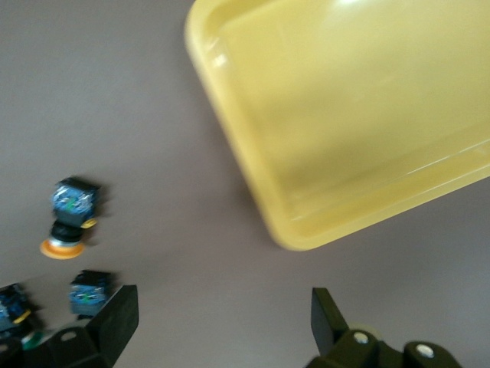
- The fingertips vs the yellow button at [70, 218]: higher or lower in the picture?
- lower
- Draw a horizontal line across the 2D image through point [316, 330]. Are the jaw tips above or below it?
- above
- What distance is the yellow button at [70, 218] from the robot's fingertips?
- 216 millimeters
